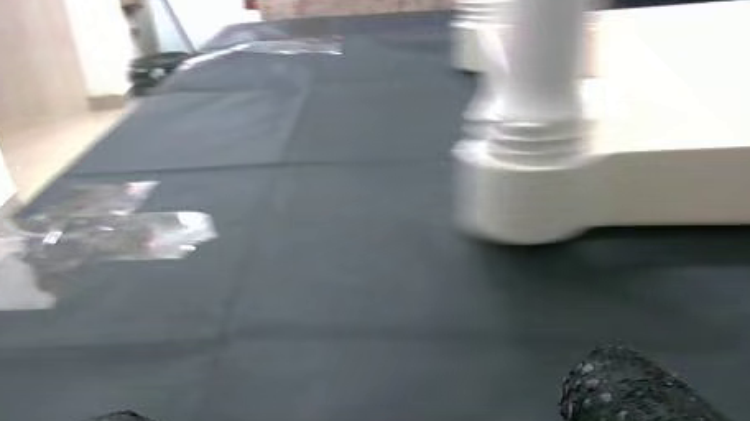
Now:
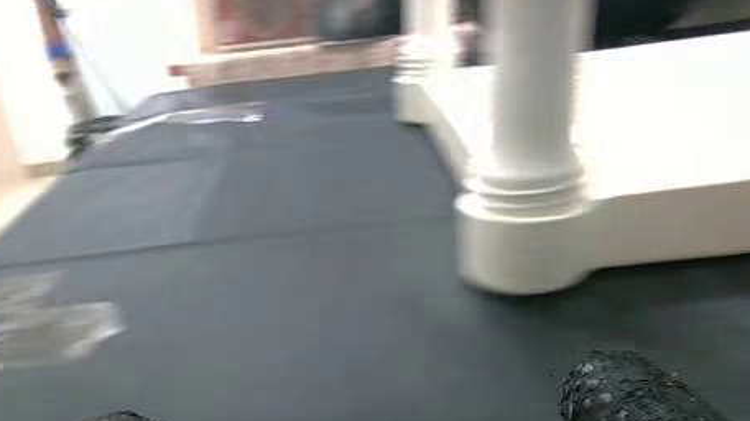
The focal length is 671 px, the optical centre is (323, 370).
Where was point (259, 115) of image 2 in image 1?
[339, 50]
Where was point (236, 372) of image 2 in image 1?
[325, 274]
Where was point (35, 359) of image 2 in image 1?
[138, 253]
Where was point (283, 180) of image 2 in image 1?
[364, 111]
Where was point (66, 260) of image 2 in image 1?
[159, 172]
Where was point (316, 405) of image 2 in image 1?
[401, 304]
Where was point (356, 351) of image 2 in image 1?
[437, 262]
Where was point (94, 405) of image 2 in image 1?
[197, 293]
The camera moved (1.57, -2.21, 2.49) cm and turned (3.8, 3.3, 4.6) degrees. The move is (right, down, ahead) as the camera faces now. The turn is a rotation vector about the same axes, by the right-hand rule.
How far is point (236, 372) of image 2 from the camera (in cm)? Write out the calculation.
Match in image 1: (325, 274)
Lens distortion: small
Without the rotation = (325, 274) rotated by (-3.8, -3.3, -4.6) degrees = (281, 321)
Parallax in y = 321 − 372 = -51 px
Pixels from centre = 321 − 370 = -49 px
Depth = (focal length × move down − pixels from centre × move ahead) / parallax = (671 × (-2.21) − (-49) × 2.49) / (-51) = (-1482.91 − (-122.01)) / (-51) = -1360.9 / (-51) = 26.7 cm
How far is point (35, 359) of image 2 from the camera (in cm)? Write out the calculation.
Match in image 1: (138, 253)
Lens distortion: small
Without the rotation = (138, 253) rotated by (-3.8, -3.3, -4.6) degrees = (90, 314)
Parallax in x = 90 − 35 = 55 px
Pixels from centre = 90 − 323 = -233 px
Depth = (focal length × move right − pixels from centre × move ahead) / parallax = (671 × 1.57 − (-233) × 2.49) / 55 = (1053.47 − (-580.17)) / 55 = 1633.64 / 55 = 29.7 cm
